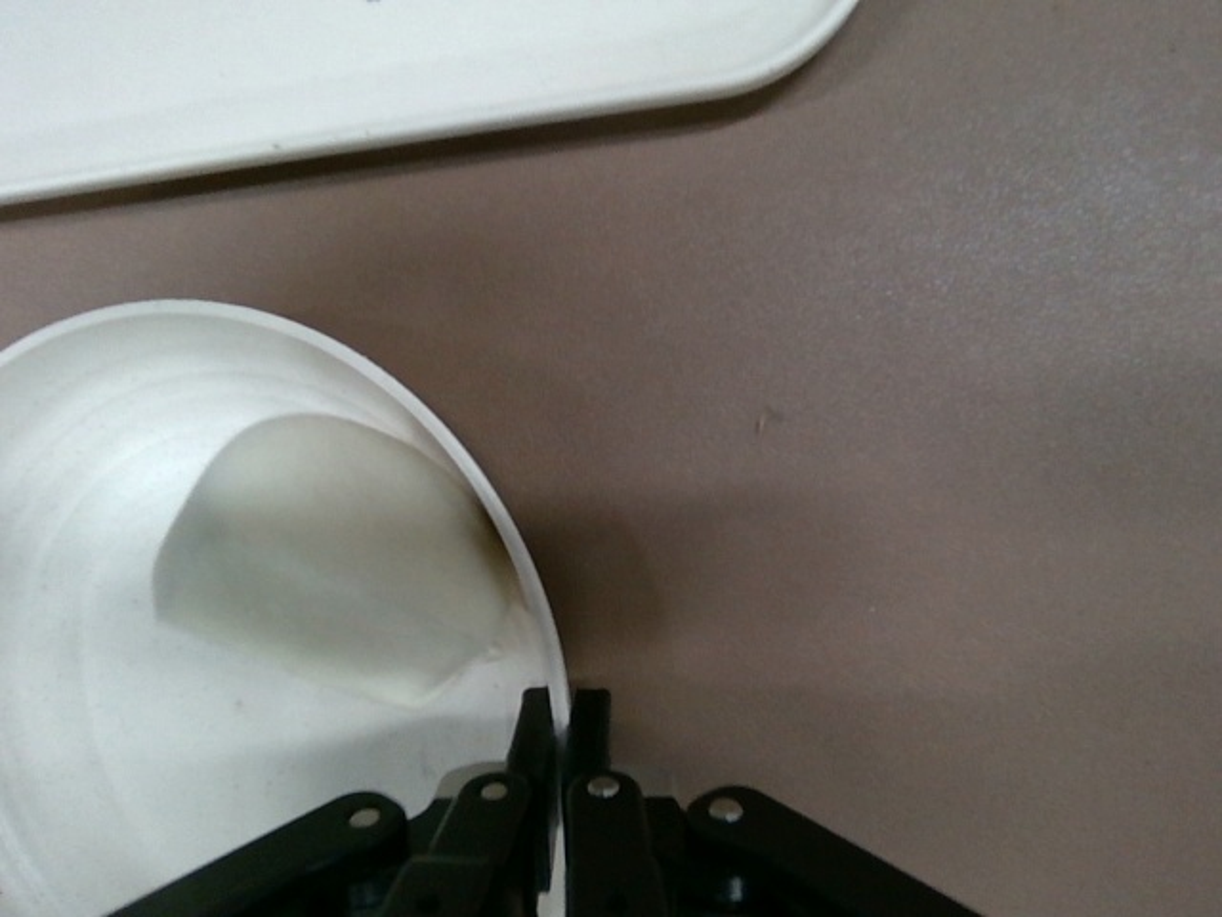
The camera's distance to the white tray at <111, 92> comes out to 18.4 cm.
